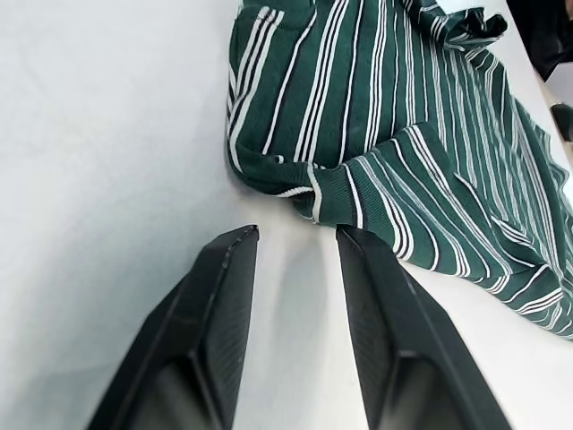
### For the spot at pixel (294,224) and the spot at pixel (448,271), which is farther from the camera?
the spot at pixel (448,271)

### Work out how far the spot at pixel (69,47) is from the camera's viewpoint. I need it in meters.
0.092 m

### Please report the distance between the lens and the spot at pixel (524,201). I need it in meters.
0.280 m

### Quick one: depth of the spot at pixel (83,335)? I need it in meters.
0.074 m

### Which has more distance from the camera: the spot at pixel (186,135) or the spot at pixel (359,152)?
the spot at pixel (359,152)

